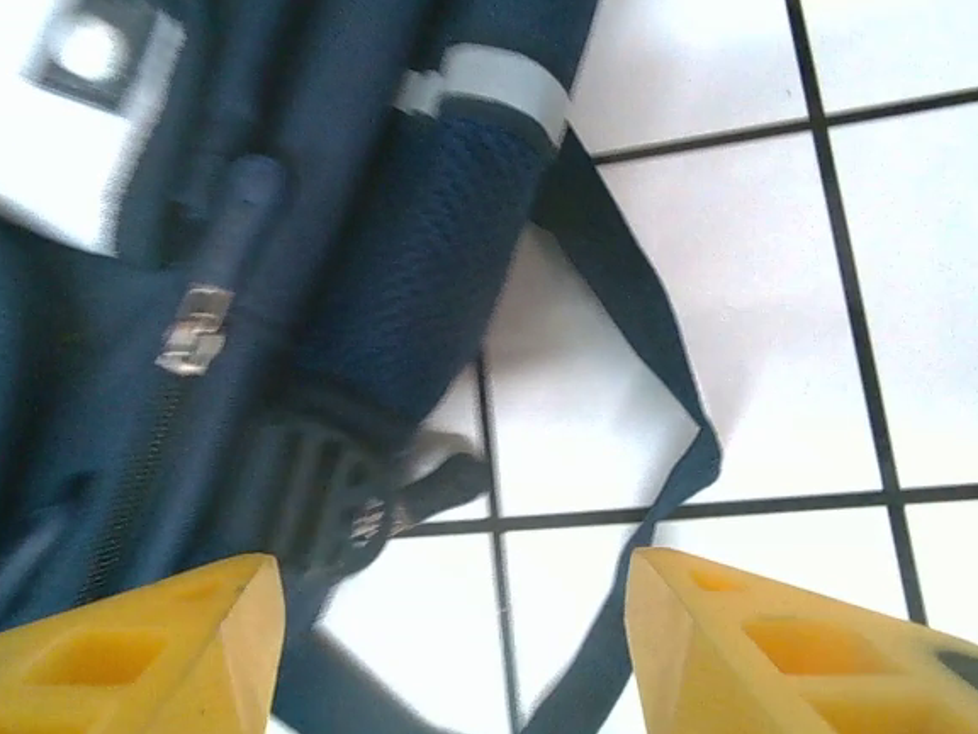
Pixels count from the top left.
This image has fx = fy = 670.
If the photo were read like a map with north at the top, which of the black buckle at (321,496) or the loose strap at (668,345) would be further north?
the loose strap
Which arrow key, right or left, moves a cursor on this image from the loose strap at (668,345) toward the black buckle at (321,496)?
left
If fog creeps into the image from the top edge, which of the loose strap at (668,345) or the black buckle at (321,496) is swallowed first?
the loose strap
If you reflected this image in a mirror held along its bottom edge, would the reflection show the black buckle at (321,496) to the left or right of the loose strap at (668,345)?
left
